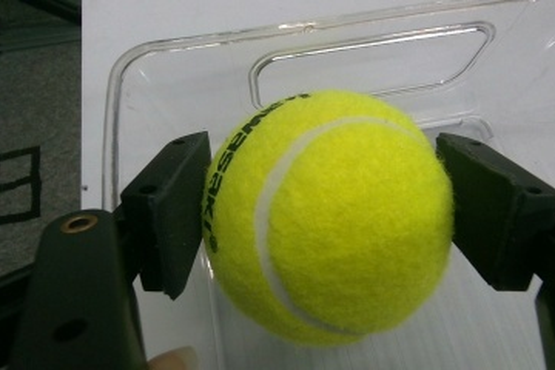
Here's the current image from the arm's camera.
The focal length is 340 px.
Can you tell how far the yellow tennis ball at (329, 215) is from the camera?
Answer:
58 mm.
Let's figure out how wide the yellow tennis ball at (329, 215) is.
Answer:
54 mm.
